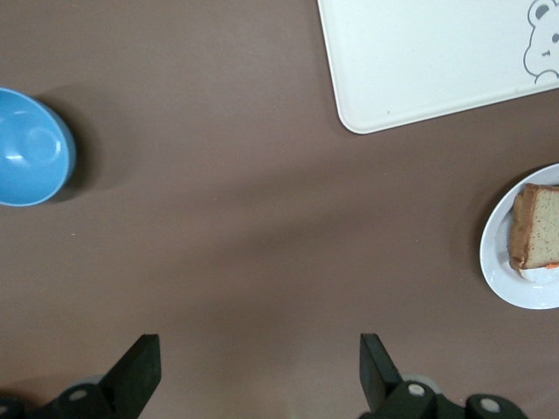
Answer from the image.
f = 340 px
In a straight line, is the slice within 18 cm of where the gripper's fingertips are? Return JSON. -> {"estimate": false}
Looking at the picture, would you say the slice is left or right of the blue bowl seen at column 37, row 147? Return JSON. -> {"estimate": "right"}
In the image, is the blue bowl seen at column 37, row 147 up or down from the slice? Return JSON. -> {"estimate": "up"}
